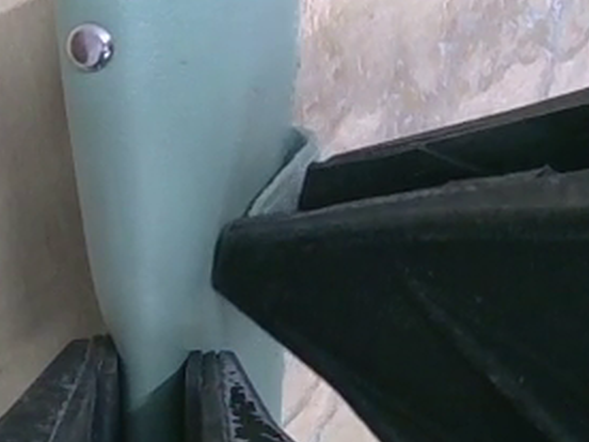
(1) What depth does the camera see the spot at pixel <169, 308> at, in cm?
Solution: 14 centimeters
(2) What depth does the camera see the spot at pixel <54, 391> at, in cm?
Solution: 11 centimeters
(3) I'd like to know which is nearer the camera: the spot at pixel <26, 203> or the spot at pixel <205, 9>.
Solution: the spot at pixel <205, 9>
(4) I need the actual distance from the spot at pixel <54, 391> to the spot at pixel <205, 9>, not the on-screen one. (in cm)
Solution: 6 centimeters
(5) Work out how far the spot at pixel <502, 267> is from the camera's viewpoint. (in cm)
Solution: 12 centimeters
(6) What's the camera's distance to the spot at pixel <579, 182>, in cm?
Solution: 12 centimeters
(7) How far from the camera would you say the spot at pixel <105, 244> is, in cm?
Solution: 14 centimeters
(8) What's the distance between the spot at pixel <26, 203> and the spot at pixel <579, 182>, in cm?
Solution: 10 centimeters
